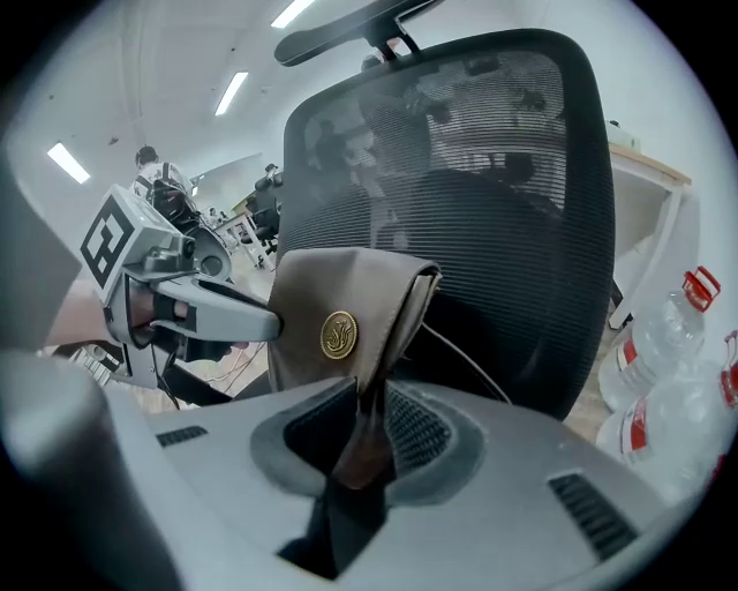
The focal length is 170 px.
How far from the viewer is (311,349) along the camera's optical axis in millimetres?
127

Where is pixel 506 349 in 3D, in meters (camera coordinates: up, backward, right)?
(-0.049, -0.127, 0.123)

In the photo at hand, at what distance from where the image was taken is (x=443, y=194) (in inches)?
5.78

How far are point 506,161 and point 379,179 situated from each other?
13.4 cm

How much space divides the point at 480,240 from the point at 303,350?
0.175 meters

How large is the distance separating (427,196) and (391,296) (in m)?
0.121

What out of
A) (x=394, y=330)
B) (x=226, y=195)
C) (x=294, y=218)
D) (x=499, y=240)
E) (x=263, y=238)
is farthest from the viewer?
(x=226, y=195)

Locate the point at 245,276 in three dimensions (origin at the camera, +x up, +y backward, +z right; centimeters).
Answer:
(25.4, -221.5, -179.7)

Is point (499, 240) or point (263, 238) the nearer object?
point (499, 240)

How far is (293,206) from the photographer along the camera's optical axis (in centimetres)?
26.9

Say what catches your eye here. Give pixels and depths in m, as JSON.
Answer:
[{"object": "bag", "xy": [345, 328], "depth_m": 0.111}]

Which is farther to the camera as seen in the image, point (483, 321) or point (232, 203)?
point (232, 203)

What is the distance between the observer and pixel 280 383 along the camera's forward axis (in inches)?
5.56

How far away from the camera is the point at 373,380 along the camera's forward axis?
0.097 m

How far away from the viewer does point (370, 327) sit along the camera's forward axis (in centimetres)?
10.3

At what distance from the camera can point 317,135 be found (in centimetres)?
22.9

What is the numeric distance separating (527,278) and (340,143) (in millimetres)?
285

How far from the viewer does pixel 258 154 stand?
3366mm
